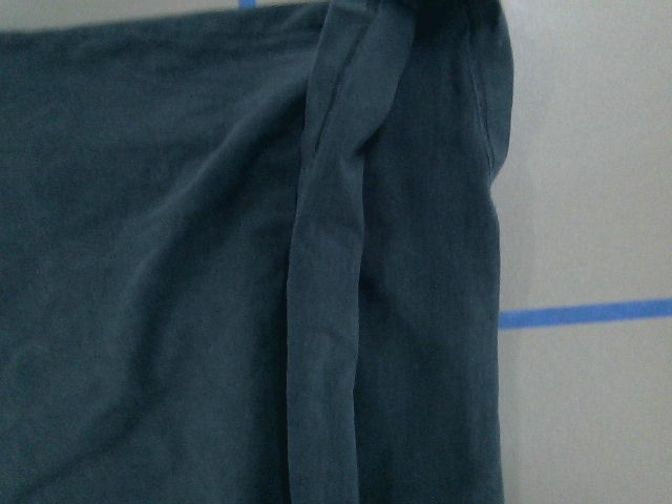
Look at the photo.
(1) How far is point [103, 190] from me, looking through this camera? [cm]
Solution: Approximately 25.8 centimeters
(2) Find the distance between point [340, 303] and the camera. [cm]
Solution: Approximately 23.6 centimeters
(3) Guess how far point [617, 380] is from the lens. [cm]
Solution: Approximately 25.6 centimeters
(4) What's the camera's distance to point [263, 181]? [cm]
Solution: Approximately 25.0 centimeters
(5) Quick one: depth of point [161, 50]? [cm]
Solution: Approximately 26.3 centimeters
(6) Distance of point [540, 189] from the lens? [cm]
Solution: Approximately 26.0 centimeters
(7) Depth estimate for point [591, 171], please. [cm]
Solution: Approximately 25.9 centimeters
